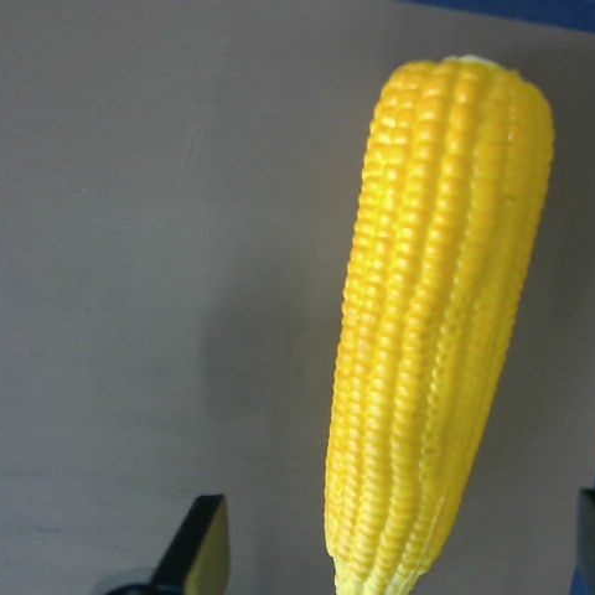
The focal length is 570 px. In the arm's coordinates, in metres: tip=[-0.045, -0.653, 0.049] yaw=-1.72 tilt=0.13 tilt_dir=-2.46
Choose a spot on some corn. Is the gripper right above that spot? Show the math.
Corn: pixel (461, 139)
Spot straight below the gripper: (396, 504)
Error right in the picture ≈ 0.014 m
Error up in the picture ≈ 0.099 m
Picture right, in the arm's axes = (cos(yaw), sin(yaw)) = (cos(-1.72), sin(-1.72)) = (-0.149, -0.989)
Picture up, in the arm's axes = (-sin(yaw), cos(yaw)) = (0.989, -0.149)
Move = error right × picture right + error up × picture up = 0.014 × (-0.149, -0.989) + 0.099 × (0.989, -0.149) = (0.096, -0.029) m
Target = tip + move = (-0.045, -0.653) + (0.096, -0.029) = (0.051, -0.682) m
Length of the move = √(0.096² + (-0.029)²) = 0.100 m
Lined up (within 0.02 m)? 0.100 ≥ 0.02, so no
